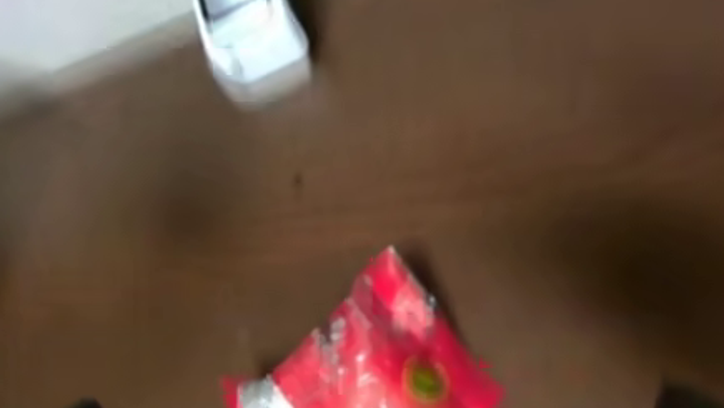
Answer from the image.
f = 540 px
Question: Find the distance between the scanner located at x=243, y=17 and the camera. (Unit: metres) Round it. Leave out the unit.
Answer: 0.48

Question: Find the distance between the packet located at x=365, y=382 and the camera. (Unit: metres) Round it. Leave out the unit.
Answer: 0.30

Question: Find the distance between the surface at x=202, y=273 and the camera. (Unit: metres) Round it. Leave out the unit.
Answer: 0.45

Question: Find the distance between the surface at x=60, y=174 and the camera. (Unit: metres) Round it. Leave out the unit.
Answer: 0.60

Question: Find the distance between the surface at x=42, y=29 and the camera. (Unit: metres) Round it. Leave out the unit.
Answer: 0.68

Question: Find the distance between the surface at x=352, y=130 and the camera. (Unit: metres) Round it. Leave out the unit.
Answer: 0.45

